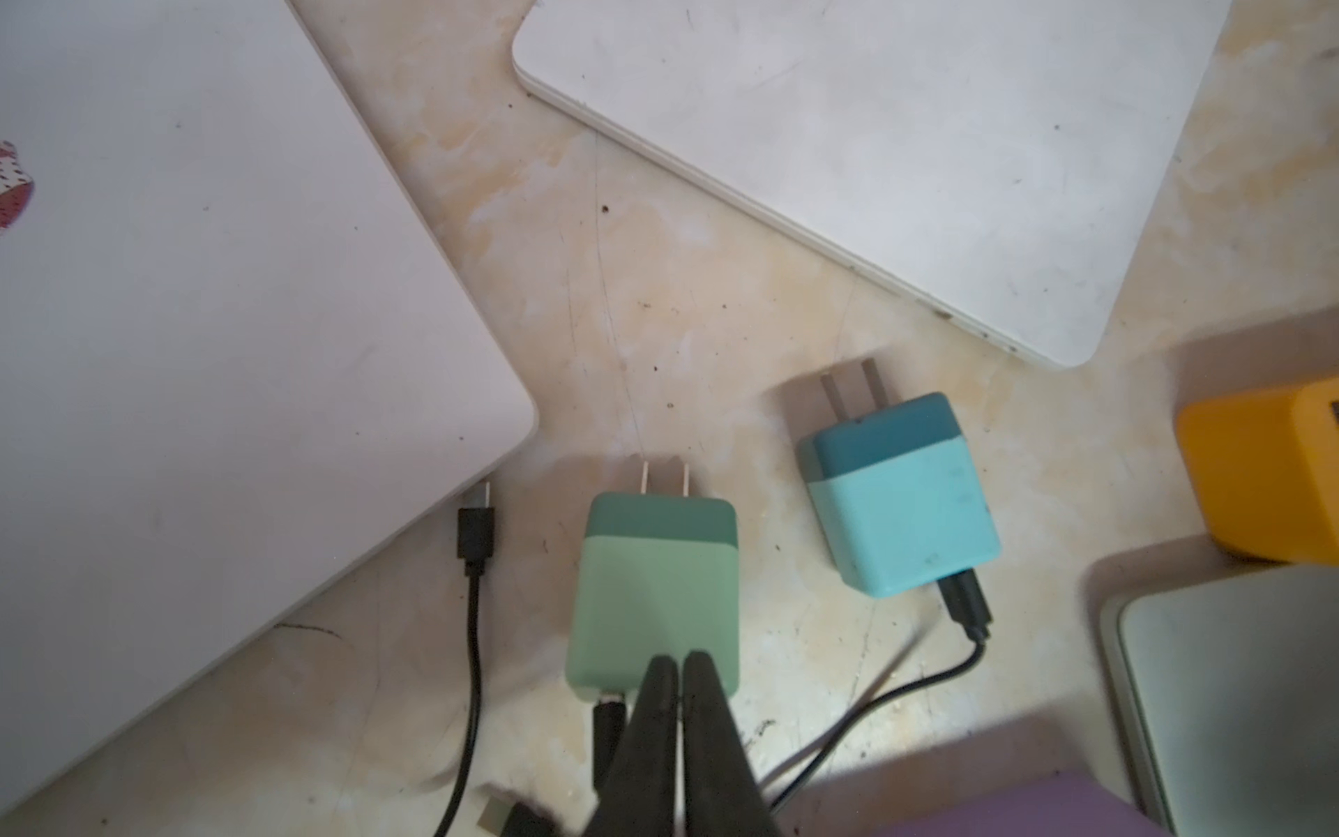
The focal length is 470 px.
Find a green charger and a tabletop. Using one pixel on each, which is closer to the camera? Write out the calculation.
Green charger: pixel (657, 580), depth ≈ 11.7 cm
Tabletop: pixel (653, 291), depth ≈ 16.0 cm
Depths: 11.7 < 16.0
Closer: green charger
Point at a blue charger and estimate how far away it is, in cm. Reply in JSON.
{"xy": [897, 500], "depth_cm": 12.7}
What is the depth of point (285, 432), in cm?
13.8
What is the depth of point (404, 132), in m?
0.166
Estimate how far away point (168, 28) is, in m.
0.155
